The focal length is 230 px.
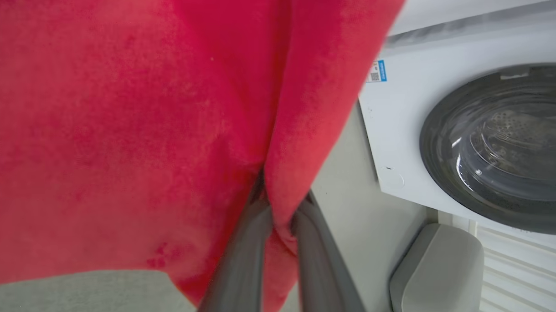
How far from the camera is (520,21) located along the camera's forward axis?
0.329 meters

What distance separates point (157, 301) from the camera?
0.519 ft

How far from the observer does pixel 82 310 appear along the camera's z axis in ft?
0.424

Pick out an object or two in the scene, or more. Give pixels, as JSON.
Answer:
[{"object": "garment", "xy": [124, 132]}]

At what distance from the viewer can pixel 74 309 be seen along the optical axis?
0.416ft

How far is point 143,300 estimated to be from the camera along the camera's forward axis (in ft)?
0.498

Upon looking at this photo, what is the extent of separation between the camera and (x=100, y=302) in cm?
13.5
